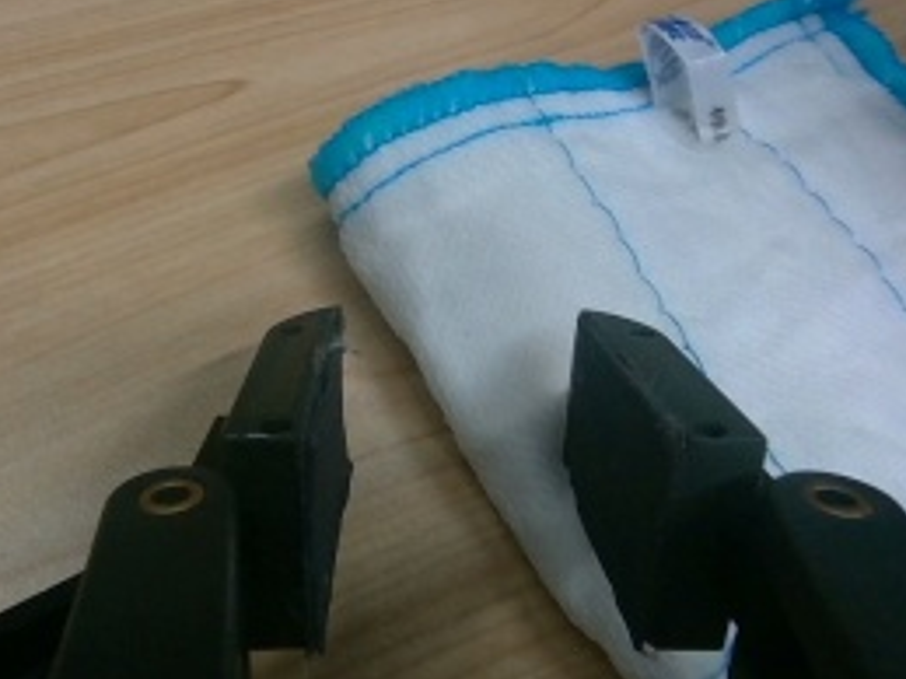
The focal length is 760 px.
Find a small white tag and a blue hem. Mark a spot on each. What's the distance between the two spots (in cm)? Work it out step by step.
Small white tag: at (683, 54), depth ≈ 12.3 cm
Blue hem: at (435, 99), depth ≈ 10.5 cm
Gap across the image ≈ 4.4 cm
Depth gap = 12.3 − 10.5 = 1.8 cm
Total distance = √(gap across the image² + depth gap²) = √(4.4² + 1.8²) = 4.8 cm
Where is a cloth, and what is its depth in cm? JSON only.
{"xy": [837, 260], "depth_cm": 12.6}
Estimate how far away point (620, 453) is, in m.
0.08
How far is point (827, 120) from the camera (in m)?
0.15
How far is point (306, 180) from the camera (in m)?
0.13
